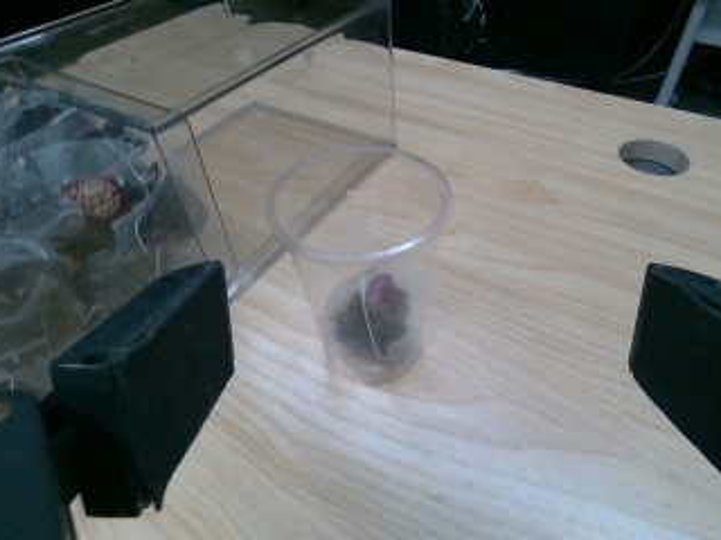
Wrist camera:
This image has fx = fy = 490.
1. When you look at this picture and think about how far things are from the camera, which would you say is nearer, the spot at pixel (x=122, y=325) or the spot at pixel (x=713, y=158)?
spot at pixel (x=122, y=325)
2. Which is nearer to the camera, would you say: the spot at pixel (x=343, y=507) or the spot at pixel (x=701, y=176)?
spot at pixel (x=343, y=507)
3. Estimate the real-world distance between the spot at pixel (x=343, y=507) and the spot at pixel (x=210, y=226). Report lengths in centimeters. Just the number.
14.6
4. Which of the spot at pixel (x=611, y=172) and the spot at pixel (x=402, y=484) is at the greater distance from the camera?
spot at pixel (x=611, y=172)
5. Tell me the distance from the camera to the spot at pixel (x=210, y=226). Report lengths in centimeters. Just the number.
25.1
